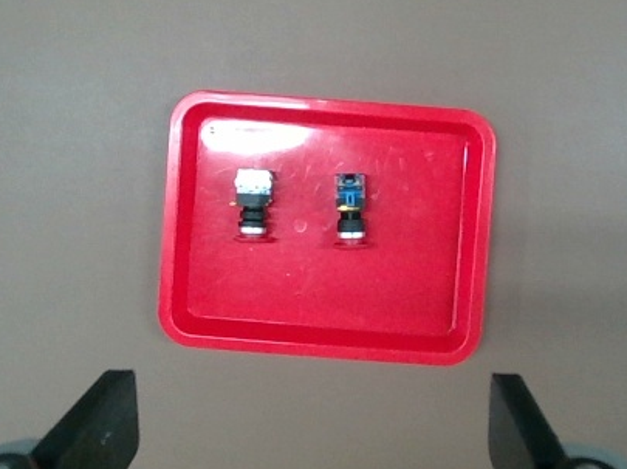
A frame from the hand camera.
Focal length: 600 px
How much is the width of the red tray?
About 33.5 cm
Where along the depth axis is the red tray, counting from the camera?
About 64.7 cm
